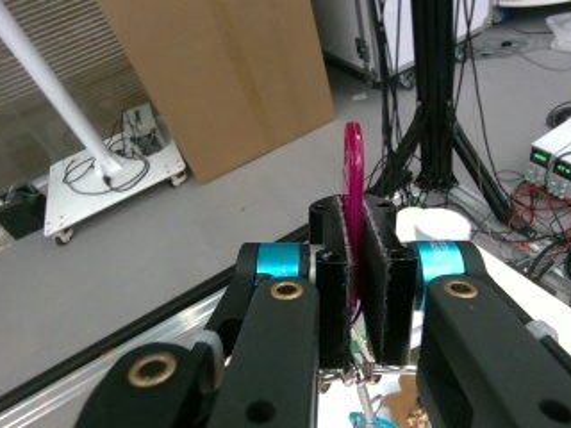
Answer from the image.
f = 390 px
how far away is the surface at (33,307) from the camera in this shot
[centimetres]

151.8cm

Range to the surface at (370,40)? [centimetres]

175.2cm

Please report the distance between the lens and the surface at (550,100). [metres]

1.553m

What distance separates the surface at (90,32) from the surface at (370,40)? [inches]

50.3in

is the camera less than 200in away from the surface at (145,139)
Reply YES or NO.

YES

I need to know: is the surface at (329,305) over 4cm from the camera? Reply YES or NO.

YES

